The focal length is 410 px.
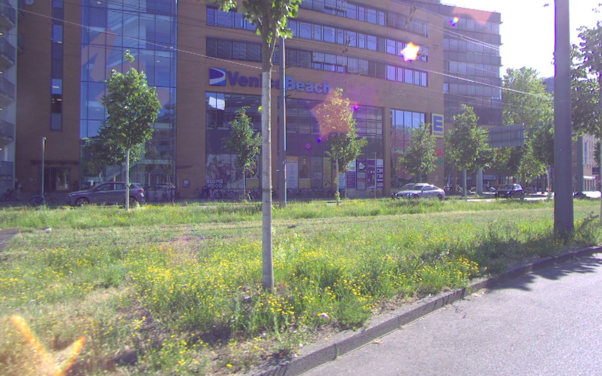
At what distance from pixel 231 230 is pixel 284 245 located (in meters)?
4.77

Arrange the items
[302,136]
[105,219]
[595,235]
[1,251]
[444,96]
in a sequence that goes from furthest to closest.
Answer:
[444,96]
[302,136]
[105,219]
[595,235]
[1,251]

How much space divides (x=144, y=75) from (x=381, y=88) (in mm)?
37424

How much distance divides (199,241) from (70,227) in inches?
224

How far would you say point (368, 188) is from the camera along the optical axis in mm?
49626

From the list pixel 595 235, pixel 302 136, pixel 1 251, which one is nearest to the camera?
pixel 1 251

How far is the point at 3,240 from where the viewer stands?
33.2 feet

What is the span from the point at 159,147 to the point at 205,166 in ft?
20.3

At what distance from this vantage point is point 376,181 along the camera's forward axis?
5053 cm

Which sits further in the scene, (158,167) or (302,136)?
(302,136)

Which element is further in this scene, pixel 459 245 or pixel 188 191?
pixel 188 191

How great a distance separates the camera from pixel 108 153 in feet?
87.2

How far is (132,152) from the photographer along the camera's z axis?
28.3 metres

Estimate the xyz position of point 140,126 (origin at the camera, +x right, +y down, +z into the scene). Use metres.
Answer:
(-6.92, -2.54, 17.24)

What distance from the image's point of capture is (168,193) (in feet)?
119

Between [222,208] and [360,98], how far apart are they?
3410cm

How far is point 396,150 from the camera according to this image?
171 feet

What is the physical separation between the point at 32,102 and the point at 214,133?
16.5 metres

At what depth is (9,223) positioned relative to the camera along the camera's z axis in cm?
1299

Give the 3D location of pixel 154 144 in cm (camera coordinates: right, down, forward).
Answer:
(-1426, -409, 3902)

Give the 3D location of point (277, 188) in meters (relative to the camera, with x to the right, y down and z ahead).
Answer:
(-2.60, 0.05, 44.07)

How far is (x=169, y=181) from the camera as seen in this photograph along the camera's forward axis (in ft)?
119
